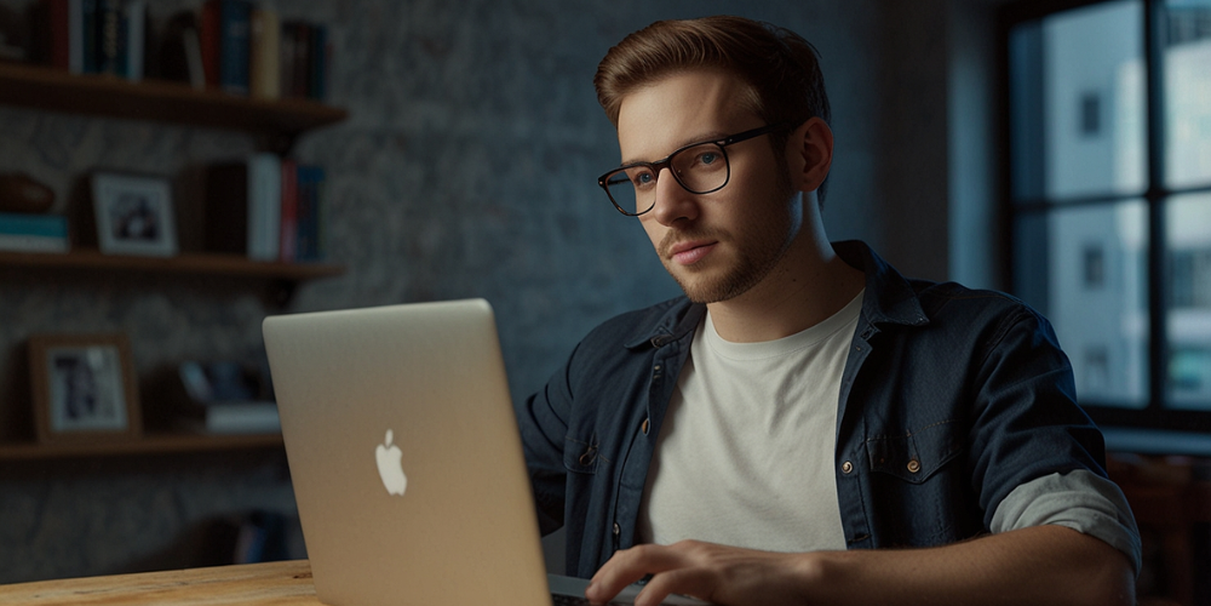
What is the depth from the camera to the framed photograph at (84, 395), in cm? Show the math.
Edges: (31, 388), (138, 388)
Real size across the view ~ 25.8 cm
Size in pixels = 138 - 31 = 107 px
Focal length ~ 990 px
Distance from the camera = focal length * real size / size in pixels = 990 * 25.8 / 107 = 238.7 cm
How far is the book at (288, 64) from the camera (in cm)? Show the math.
Edges: (288, 22), (286, 97)
Real size across the view ~ 19.6 cm
Size in pixels = sqrt((288 - 286)**2 + (97 - 22)**2) = 75 px
Distance from the camera = focal length * real size / size in pixels = 990 * 19.6 / 75 = 258.7 cm
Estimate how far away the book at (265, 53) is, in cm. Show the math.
Edges: (265, 6), (265, 99)
Real size across the view ~ 23.7 cm
Size in pixels = 99 - 6 = 93 px
Distance from the camera = focal length * real size / size in pixels = 990 * 23.7 / 93 = 252.3 cm
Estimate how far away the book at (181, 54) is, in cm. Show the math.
Edges: (183, 11), (195, 88)
Real size across the view ~ 19.9 cm
Size in pixels = sqrt((195 - 183)**2 + (88 - 11)**2) = 78 px
Distance from the camera = focal length * real size / size in pixels = 990 * 19.9 / 78 = 252.6 cm
